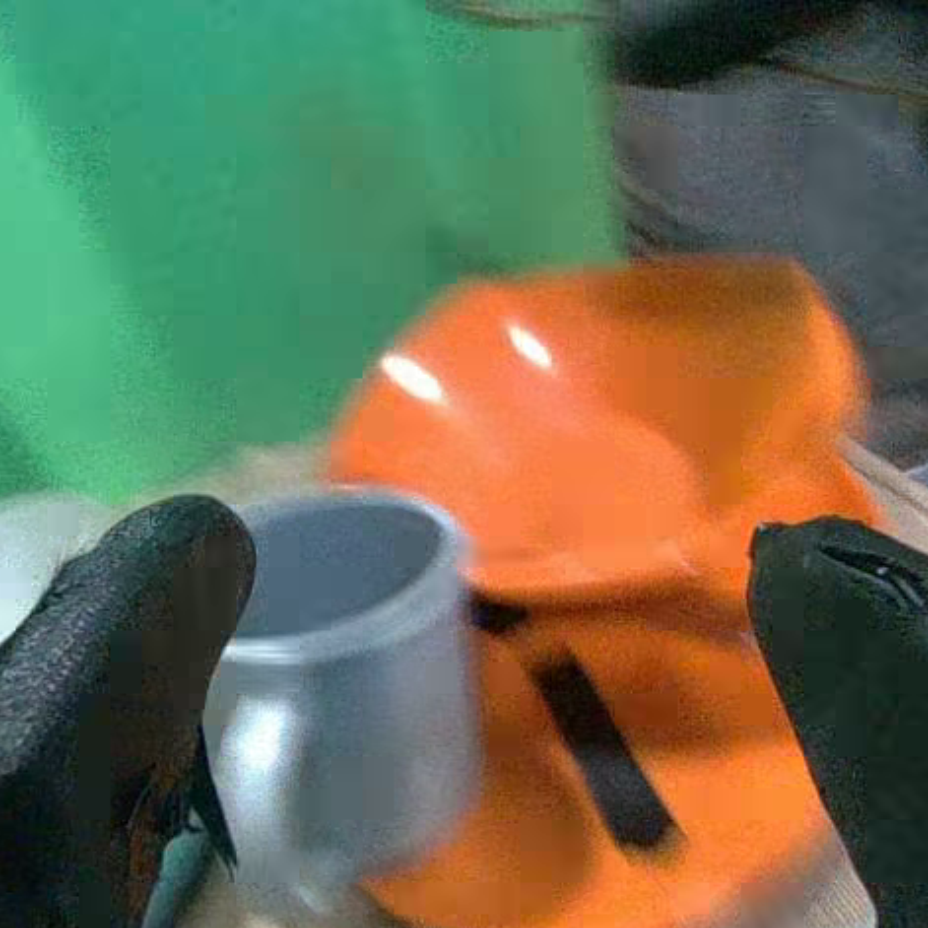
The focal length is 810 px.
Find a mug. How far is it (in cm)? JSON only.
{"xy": [347, 670], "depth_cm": 18.5}
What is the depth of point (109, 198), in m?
0.362
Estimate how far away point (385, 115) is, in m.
0.370
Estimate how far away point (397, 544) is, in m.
0.239
